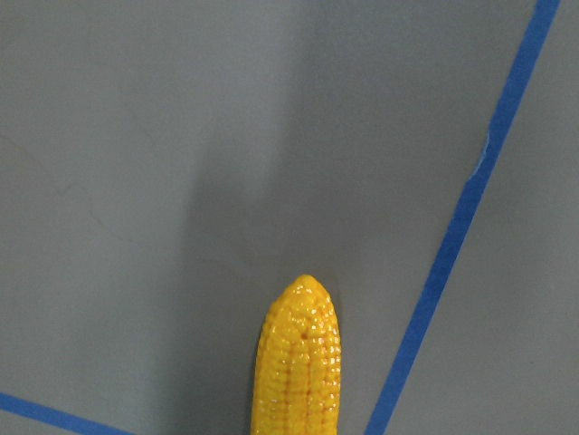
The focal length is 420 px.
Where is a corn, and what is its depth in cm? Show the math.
Position in the image: (298, 362)
Edges: (257, 353), (340, 358)
Apparent size = sqrt((340 - 257)**2 + (358 - 353)**2) = 83 px
Physical size ~ 3.8 cm
Depth = focal length * physical size / apparent size = 420 * 3.8 / 83 = 19.2 cm
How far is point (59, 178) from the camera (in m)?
0.207
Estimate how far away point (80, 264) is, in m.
0.214
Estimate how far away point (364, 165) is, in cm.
20.1
